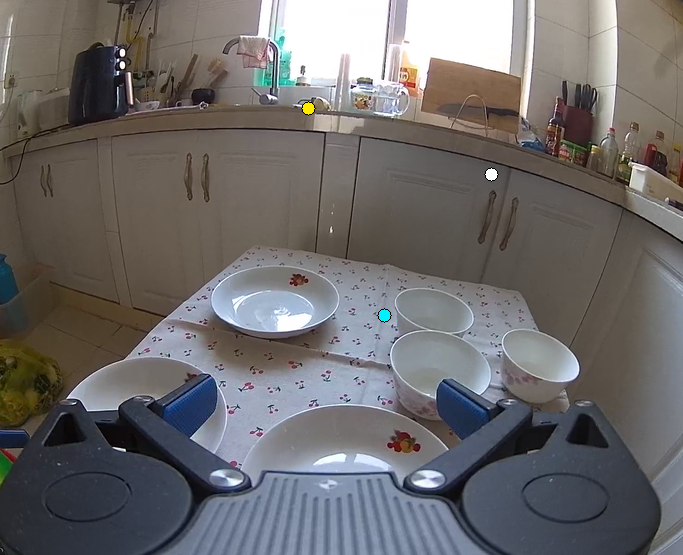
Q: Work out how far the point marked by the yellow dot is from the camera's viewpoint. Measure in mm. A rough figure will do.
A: 753 mm
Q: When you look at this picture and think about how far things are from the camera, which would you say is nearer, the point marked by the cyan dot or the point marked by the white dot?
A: the point marked by the cyan dot
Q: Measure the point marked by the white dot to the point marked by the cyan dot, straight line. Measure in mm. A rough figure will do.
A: 510 mm
